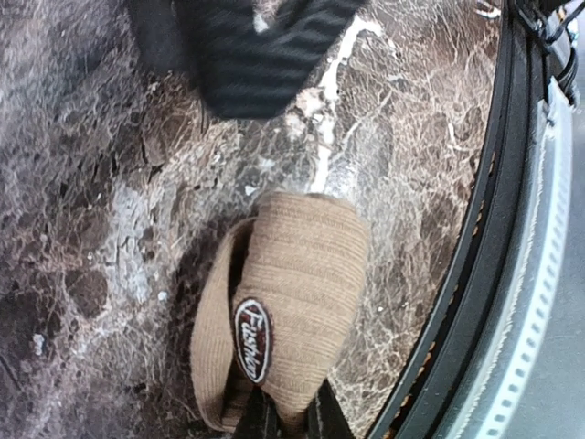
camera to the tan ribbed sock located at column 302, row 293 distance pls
The depth of the tan ribbed sock located at column 302, row 293 is 8 cm.
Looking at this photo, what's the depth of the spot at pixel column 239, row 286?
The spot at pixel column 239, row 286 has a depth from the camera of 8 cm.
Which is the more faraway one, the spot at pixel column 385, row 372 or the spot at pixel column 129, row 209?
Comparing the spot at pixel column 385, row 372 with the spot at pixel column 129, row 209, the object at greater depth is the spot at pixel column 385, row 372.
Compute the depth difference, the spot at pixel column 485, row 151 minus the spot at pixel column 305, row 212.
From the camera, the spot at pixel column 485, row 151 is more distant than the spot at pixel column 305, row 212 by 8 cm.
